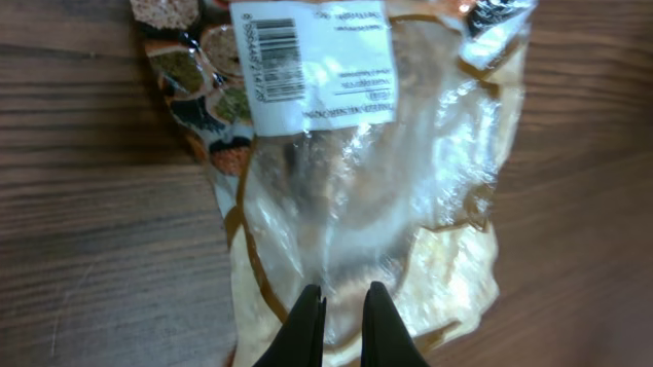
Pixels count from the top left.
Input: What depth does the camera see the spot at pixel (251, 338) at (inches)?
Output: 6.1 inches
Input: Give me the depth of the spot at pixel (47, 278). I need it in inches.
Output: 4.7 inches
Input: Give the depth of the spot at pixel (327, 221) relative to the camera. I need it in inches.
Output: 5.1 inches
